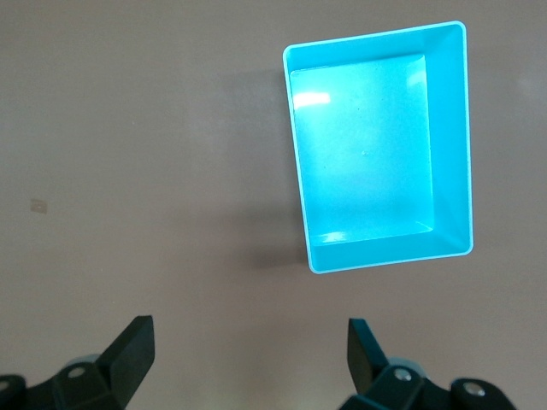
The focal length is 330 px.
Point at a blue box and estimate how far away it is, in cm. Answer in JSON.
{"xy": [379, 106], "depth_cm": 54.0}
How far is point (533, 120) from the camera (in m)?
0.54
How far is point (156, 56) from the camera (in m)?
0.53
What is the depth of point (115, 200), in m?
0.57
